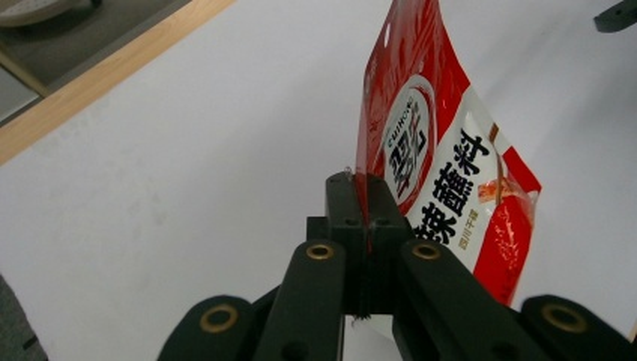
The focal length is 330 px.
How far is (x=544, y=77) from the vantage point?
0.317 metres

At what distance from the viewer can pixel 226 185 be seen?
29.6 centimetres

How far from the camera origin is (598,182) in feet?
0.857

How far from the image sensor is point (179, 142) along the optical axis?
1.068 ft

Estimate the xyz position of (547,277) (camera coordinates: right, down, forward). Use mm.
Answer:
(164, 69, 232)

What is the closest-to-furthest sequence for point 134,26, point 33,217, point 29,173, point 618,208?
point 618,208, point 33,217, point 29,173, point 134,26

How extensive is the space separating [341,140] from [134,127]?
0.219 m

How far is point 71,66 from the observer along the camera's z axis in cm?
135.5

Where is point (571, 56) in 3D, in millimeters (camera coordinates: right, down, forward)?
(254, -125, 325)

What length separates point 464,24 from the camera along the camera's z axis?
362 millimetres

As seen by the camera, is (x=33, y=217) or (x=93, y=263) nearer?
(x=93, y=263)

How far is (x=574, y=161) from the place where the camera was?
272 mm

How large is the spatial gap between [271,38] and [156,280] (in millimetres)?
286

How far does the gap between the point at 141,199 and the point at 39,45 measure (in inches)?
66.29

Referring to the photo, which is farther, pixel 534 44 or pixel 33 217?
pixel 534 44

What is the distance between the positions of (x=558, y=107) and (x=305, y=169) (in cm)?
24.0

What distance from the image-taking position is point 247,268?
0.849ft
